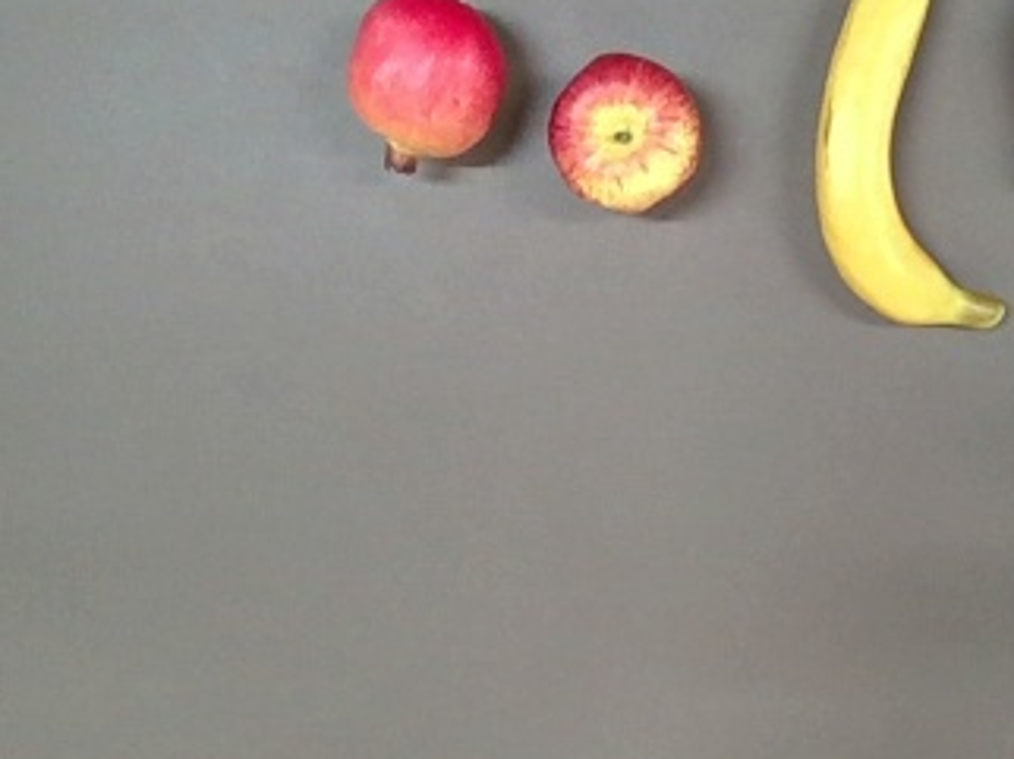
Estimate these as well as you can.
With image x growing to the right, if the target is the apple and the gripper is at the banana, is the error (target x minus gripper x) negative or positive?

negative

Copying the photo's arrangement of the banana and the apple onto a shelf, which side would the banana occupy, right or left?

right

